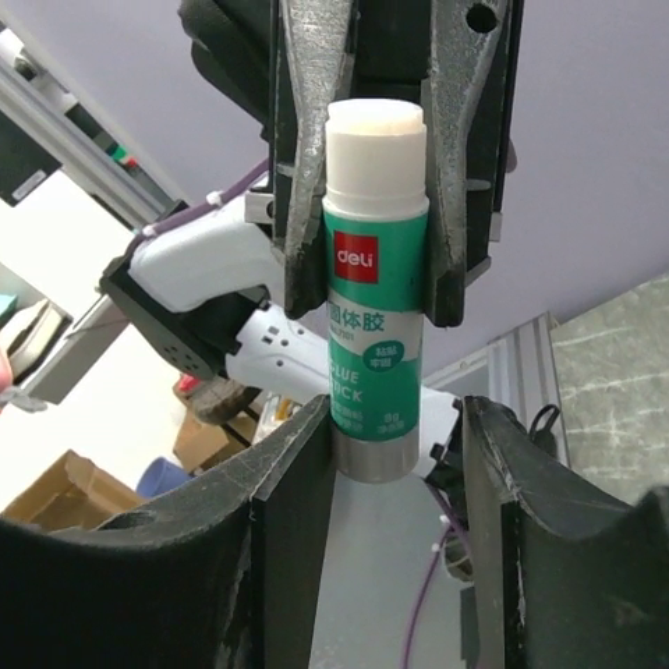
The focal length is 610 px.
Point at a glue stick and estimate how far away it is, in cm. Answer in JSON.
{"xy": [377, 133], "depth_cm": 9.8}
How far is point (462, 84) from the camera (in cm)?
13.4
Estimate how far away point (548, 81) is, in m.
0.62
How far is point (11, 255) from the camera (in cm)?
287.0
